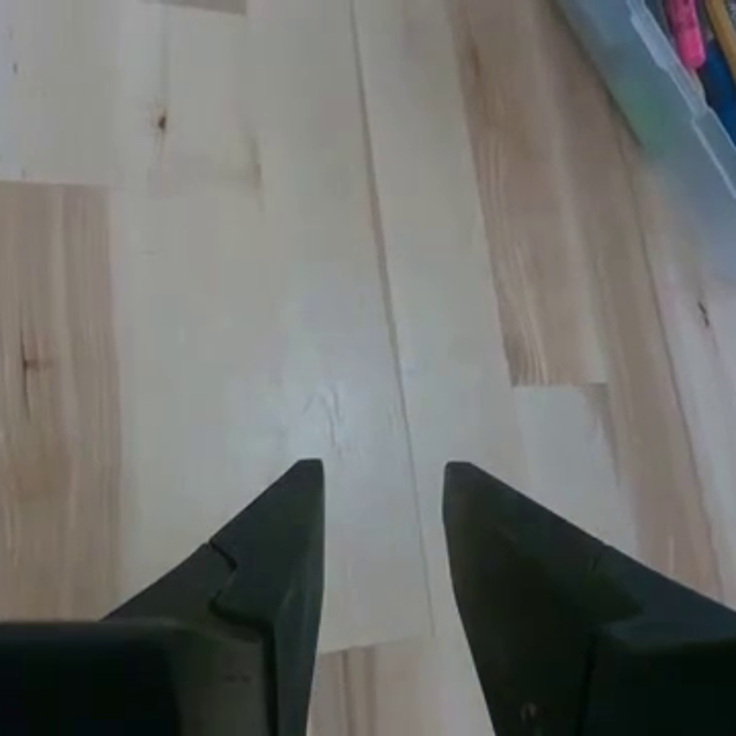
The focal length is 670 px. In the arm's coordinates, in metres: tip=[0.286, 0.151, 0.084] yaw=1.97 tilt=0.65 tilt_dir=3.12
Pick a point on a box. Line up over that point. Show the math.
Box: at (673, 127)
Spot straight below the gripper: (257, 505)
Error right in the picture ≈ 0.169 m
Error up in the picture ≈ 0.154 m
Picture right, in the arm's axes = (cos(yaw), sin(yaw)) = (cos(1.97), sin(1.97)) = (-0.389, 0.921)
Picture up, in the arm's axes = (-sin(yaw), cos(yaw)) = (-0.921, -0.389)
Move = error right × picture right + error up × picture up = 0.169 × (-0.389, 0.921) + 0.154 × (-0.921, -0.389) = (-0.208, 0.096) m
Target = tip + move = (0.286, 0.151) + (-0.208, 0.096) = (0.078, 0.247) m
Length of the move = √((-0.208)² + 0.096²) = 0.229 m
Lined up before the move (within 0.02 m)? 0.229 ≥ 0.02, so no
